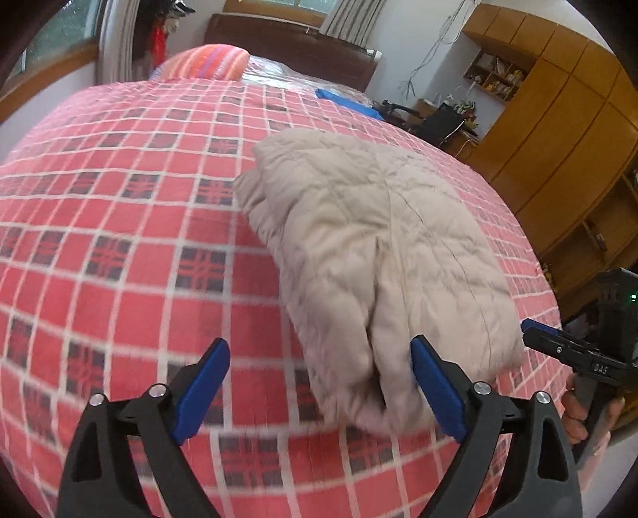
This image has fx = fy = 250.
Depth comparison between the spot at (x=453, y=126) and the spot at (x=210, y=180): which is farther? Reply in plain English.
Of the spot at (x=453, y=126) and the spot at (x=210, y=180), the camera is farther from the spot at (x=453, y=126).
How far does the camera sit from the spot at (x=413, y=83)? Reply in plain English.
The spot at (x=413, y=83) has a depth from the camera of 2.12 m.
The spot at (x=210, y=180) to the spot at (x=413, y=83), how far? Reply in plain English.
A string stretched from the spot at (x=210, y=180) to the spot at (x=413, y=83) would measure 3.12 m.
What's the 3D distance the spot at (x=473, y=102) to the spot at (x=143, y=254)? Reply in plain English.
The actual distance between the spot at (x=473, y=102) and the spot at (x=143, y=254) is close to 3.49 m.
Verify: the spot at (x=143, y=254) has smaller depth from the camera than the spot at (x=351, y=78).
yes
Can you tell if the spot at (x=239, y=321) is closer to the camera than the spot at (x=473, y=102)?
yes
